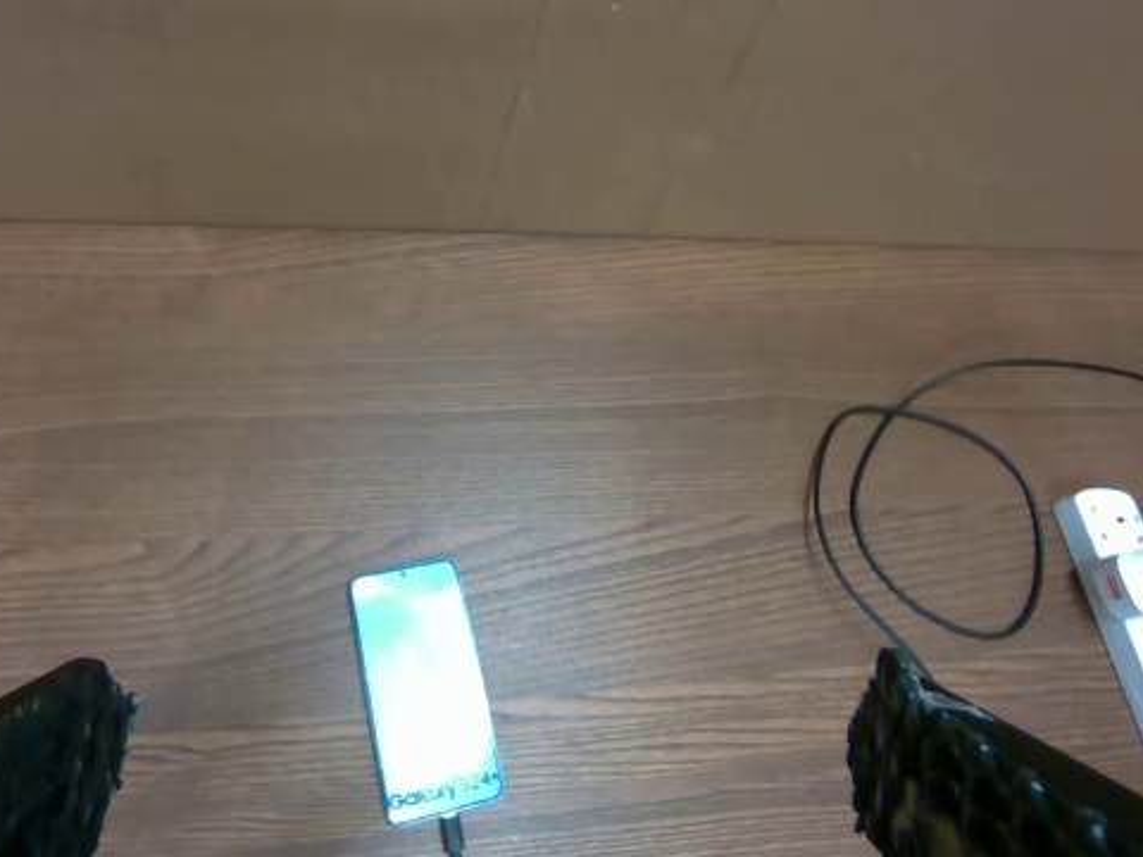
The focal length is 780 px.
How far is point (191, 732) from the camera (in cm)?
48.3
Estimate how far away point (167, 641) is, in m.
0.500
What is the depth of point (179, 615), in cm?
50.7
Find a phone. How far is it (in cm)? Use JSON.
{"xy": [427, 693], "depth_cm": 50.8}
